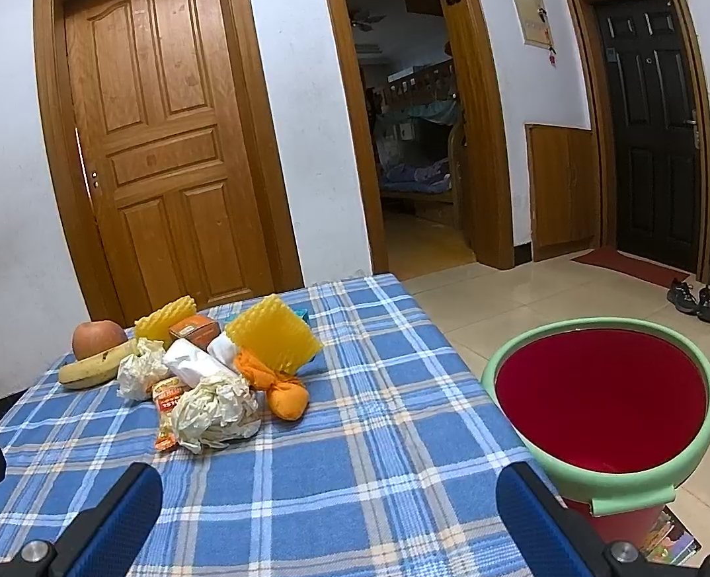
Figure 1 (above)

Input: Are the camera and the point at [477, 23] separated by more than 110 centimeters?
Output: yes
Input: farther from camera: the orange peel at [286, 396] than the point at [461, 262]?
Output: no
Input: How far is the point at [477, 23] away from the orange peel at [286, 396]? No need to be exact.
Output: Somewhere around 246 centimeters.
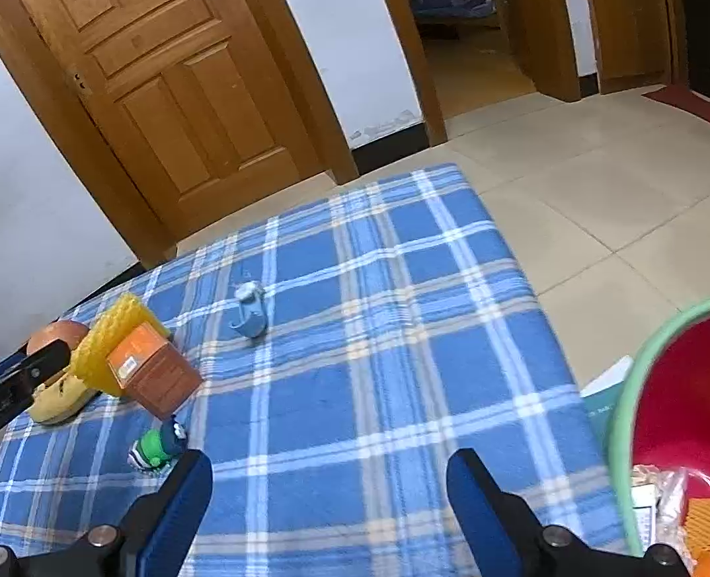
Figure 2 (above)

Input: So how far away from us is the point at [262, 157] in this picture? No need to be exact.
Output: It's roughly 172 centimeters from the lens.
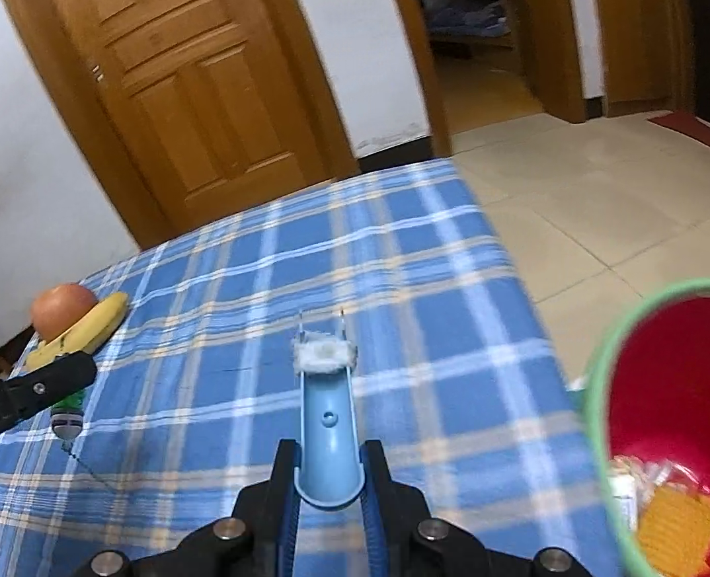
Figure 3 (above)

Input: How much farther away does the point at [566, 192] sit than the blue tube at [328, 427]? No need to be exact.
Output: Roughly 121 centimeters.
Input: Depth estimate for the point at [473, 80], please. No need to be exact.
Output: Estimated at 282 centimeters.
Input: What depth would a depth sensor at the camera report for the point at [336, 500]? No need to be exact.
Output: I'd estimate 10 centimeters.
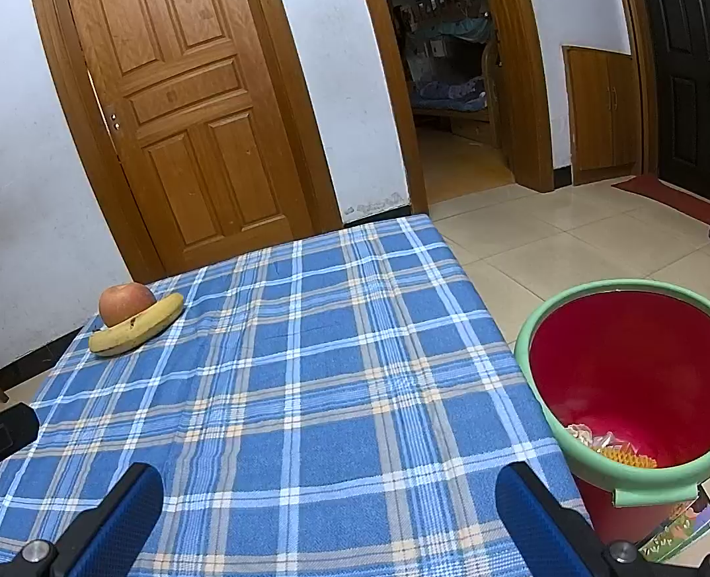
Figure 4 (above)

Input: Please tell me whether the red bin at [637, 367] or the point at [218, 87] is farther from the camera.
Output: The point at [218, 87] is the more distant one.
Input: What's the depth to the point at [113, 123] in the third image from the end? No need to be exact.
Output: Around 141 centimeters.
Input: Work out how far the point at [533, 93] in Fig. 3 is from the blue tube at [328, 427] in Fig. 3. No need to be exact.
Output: Around 289 centimeters, point to point.
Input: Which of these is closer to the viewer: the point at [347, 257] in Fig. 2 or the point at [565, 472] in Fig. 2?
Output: The point at [565, 472] in Fig. 2.
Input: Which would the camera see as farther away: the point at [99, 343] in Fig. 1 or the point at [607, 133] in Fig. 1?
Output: That's the point at [607, 133] in Fig. 1.
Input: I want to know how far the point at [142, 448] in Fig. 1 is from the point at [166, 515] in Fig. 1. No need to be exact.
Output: The distance is about 9 centimeters.
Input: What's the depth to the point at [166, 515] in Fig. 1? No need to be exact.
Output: It's 21 centimeters away.
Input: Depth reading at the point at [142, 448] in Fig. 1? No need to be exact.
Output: Its depth is about 28 centimeters.
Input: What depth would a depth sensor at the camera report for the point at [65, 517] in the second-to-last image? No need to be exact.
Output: Approximately 19 centimeters.
